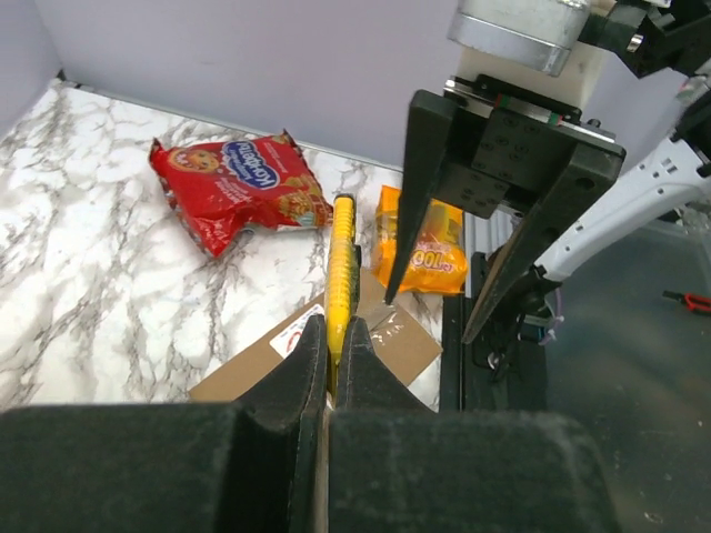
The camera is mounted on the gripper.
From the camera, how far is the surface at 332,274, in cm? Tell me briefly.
Around 16.7 cm.

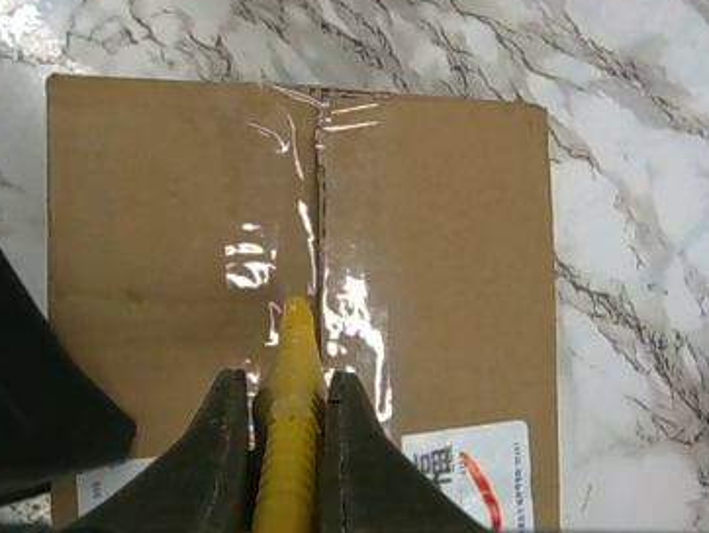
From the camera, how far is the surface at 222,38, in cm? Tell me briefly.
Around 30.2 cm.

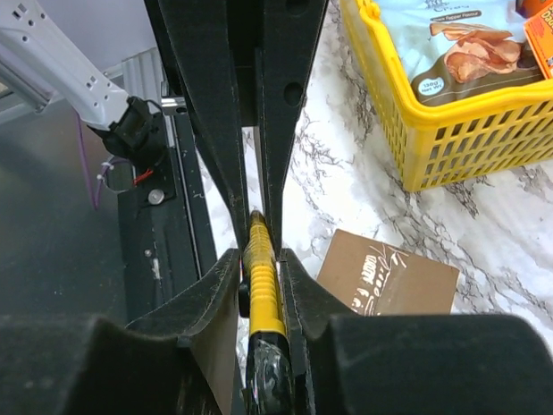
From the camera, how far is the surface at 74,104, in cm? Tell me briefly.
Around 48.5 cm.

